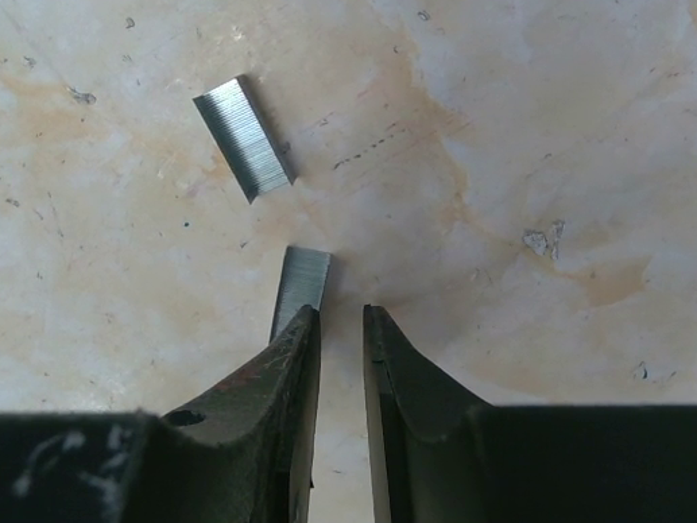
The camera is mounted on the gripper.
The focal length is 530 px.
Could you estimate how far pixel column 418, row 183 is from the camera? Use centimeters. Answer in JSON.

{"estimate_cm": 14.1}

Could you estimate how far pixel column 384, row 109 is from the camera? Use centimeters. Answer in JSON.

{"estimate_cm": 13.4}

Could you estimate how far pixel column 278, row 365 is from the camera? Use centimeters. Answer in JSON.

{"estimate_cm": 9.8}

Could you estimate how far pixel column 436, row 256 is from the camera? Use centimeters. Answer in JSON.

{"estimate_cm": 14.9}

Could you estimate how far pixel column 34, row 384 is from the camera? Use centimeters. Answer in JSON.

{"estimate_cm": 17.0}

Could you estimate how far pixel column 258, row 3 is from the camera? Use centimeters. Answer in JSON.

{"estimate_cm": 12.5}

